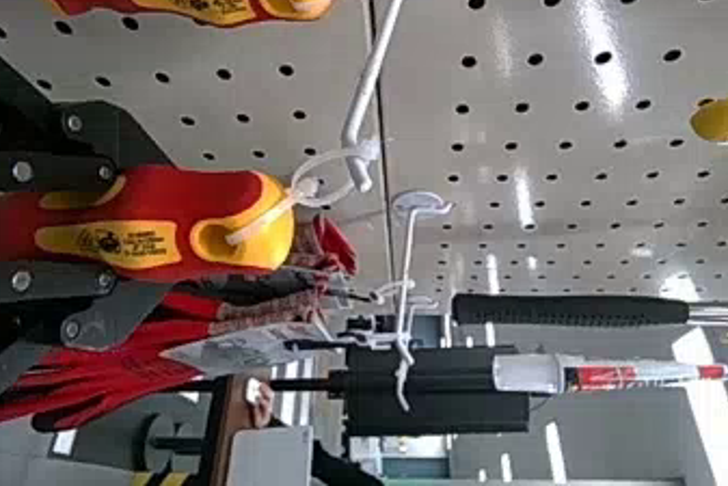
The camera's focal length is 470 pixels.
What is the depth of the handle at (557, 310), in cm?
26.4
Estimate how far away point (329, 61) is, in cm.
20.8
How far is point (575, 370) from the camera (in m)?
0.427
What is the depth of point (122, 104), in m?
0.228
